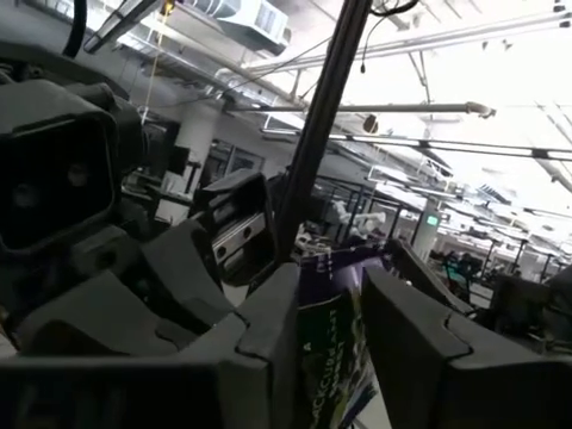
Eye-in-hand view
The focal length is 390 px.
Of the spot at pixel (310, 380) and the spot at pixel (179, 99), which lies nearer to the camera?
=> The spot at pixel (310, 380)
Now find how far the spot at pixel (521, 91) is from the spot at pixel (417, 106). [centimeters]
=> 102 centimeters
Length of the straight line joining the spot at pixel (418, 84) and the spot at pixel (179, 99), in centimeters?
=> 286 centimeters
